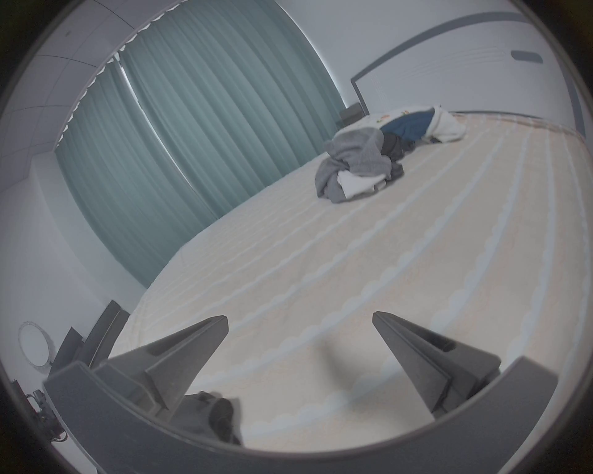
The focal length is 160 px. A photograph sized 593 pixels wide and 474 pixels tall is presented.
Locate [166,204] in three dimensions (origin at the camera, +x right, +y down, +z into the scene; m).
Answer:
(-1.327, -0.337, 1.349)

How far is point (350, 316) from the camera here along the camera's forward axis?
155mm

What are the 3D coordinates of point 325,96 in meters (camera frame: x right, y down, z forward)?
(0.285, -1.369, 1.232)

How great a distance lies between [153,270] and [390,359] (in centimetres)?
245.0

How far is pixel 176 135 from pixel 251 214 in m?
1.259

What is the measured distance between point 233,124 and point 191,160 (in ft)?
1.675

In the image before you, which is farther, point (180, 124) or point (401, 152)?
point (180, 124)

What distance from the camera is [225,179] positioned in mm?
1394

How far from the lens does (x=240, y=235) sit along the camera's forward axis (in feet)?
1.837

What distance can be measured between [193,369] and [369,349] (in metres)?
0.139

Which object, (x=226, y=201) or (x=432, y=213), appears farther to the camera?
(x=226, y=201)

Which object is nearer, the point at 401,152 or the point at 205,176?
the point at 401,152

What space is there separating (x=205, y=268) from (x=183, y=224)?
1353mm

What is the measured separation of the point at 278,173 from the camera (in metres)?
1.467

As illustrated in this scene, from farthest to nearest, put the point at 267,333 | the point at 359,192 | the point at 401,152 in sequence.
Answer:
the point at 401,152
the point at 359,192
the point at 267,333

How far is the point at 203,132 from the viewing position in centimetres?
115.5

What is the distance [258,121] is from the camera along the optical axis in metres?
1.218

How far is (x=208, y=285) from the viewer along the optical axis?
37.6 cm

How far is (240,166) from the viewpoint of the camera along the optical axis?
1.367m

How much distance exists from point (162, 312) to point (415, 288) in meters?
0.647

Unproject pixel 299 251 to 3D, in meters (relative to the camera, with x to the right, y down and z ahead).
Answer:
(0.006, 0.025, 0.297)

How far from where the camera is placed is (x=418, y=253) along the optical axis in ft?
0.538

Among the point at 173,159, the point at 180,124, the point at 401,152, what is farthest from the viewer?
the point at 173,159
